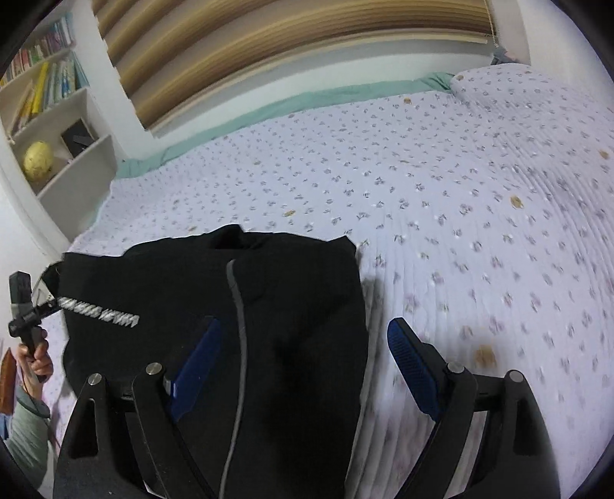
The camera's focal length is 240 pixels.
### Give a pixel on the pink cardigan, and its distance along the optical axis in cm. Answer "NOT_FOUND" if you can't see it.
NOT_FOUND

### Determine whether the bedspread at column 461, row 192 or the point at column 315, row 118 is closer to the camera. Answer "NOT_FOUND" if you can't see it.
bedspread at column 461, row 192

